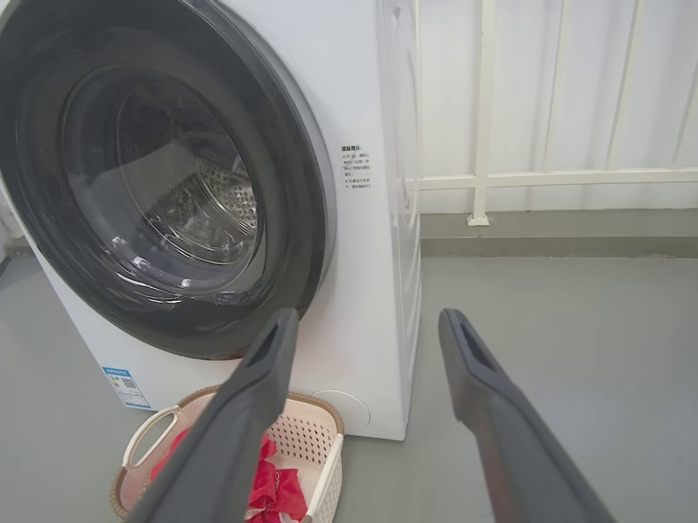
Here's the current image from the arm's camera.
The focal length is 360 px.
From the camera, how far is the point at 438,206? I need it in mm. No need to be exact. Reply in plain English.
The distance between the lens and the point at 438,206 is 1208 mm.
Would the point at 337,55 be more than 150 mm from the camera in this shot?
yes
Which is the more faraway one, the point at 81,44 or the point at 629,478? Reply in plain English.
Of the point at 81,44 and the point at 629,478, the one with the larger depth is the point at 629,478.
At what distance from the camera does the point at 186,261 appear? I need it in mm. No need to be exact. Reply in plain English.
The estimated depth of the point at 186,261 from the camera is 552 mm.
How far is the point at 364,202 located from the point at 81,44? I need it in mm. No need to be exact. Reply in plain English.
Straight-line distance, the point at 364,202 to the point at 81,44: 347 mm.
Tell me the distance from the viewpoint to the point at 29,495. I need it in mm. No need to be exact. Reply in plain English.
From the viewpoint of this photo, the point at 29,495 is 575 mm away.
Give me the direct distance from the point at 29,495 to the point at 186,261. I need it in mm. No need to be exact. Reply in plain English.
Straight-line distance, the point at 29,495 to the point at 186,261: 486 mm.
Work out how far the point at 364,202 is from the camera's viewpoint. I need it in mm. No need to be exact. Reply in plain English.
The camera is separated from the point at 364,202 by 393 mm.
